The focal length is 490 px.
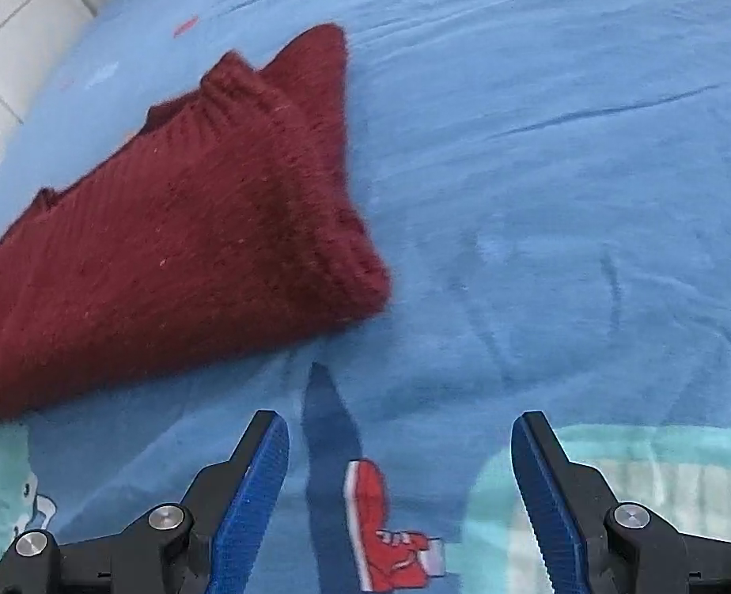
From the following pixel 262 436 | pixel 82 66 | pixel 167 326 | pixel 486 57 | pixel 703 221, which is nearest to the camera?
pixel 262 436

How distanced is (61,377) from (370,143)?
0.213 meters

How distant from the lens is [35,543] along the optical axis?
64mm

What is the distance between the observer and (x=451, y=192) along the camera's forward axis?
215 mm

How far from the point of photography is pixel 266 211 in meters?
0.199

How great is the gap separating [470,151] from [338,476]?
0.157 metres

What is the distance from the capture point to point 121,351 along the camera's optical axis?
0.703 feet

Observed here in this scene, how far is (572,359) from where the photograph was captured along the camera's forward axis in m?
0.156

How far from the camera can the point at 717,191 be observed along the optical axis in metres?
0.159

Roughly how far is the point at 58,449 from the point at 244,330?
16.5 cm

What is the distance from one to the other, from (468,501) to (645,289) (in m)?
0.097

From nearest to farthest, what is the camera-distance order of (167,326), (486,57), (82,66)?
(167,326)
(486,57)
(82,66)

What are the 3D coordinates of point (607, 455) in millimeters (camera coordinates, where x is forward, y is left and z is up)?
(136, -75, -51)

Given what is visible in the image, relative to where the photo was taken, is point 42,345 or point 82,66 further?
point 82,66

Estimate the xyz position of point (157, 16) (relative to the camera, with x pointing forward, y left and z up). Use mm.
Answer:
(696, 370, 482)

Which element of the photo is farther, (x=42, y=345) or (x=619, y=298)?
(x=42, y=345)

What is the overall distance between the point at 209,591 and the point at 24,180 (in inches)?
27.86

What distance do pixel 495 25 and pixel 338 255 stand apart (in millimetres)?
205

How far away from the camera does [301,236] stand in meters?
0.186

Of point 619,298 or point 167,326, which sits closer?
point 619,298

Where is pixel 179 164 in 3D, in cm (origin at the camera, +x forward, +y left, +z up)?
(27.1, 11.1, 7.8)

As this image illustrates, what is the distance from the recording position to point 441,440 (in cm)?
16.2

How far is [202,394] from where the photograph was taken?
216 millimetres
